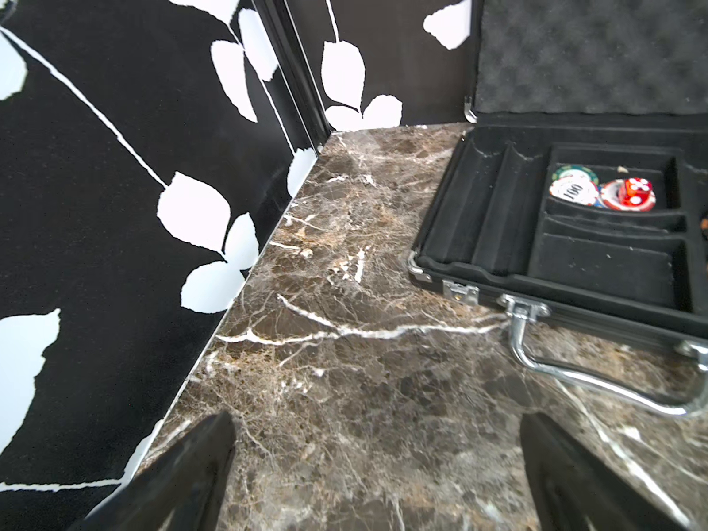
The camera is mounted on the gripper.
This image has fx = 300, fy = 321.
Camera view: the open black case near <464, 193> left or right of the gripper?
right
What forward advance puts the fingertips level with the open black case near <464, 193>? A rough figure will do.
25 cm
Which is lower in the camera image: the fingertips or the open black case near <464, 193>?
the fingertips
